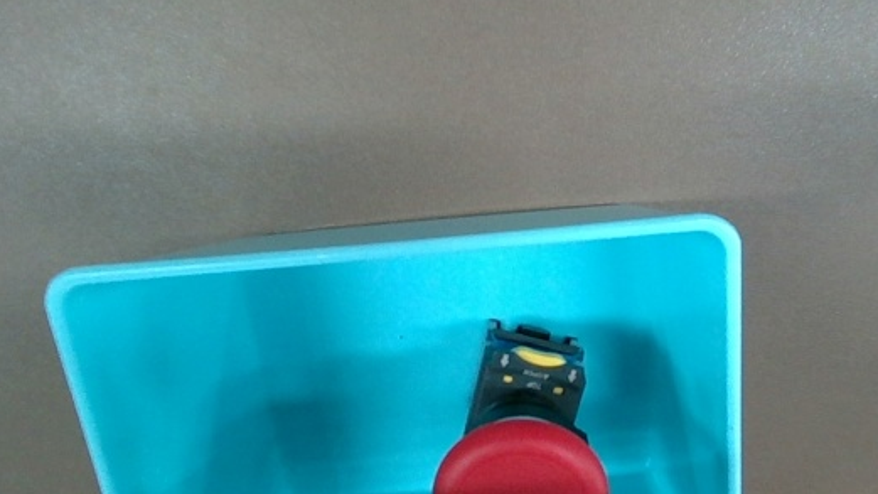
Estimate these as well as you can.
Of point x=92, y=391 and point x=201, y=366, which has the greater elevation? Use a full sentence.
Of point x=92, y=391 and point x=201, y=366, point x=92, y=391 is higher.
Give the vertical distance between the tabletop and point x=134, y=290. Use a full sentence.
Measured up from the tabletop, point x=134, y=290 is at 5.0cm.
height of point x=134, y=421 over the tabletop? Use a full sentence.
Relative to the tabletop, the height of point x=134, y=421 is 6.0cm.
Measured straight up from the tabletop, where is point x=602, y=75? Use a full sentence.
Measured up from the tabletop, point x=602, y=75 is at 0.0cm.
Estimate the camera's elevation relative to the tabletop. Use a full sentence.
The camera is 19.9cm above the tabletop.
